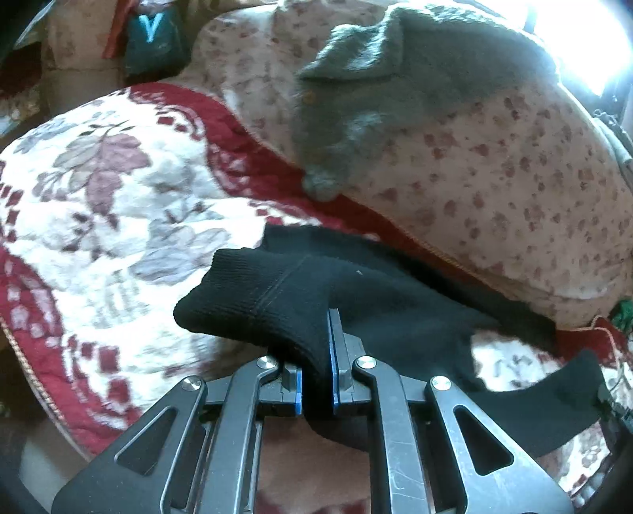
(1) Length of the straight line joining the spot at pixel (482, 186) and the grey knitted garment near (376, 75), in metres? Number only.
Solution: 0.283
(2) How distant is the big pale pillow near (494, 166) from the spot at pixel (110, 226), in metres? Number only.
Solution: 0.631
(3) Please tell me the depth of the spot at pixel (208, 361) as seen from the camera. Measure in metres. Number only.
Solution: 0.175
(4) Is the grey knitted garment near (376, 75) in front of the spot at pixel (293, 411), as seen from the camera? (yes/no)
Solution: No.
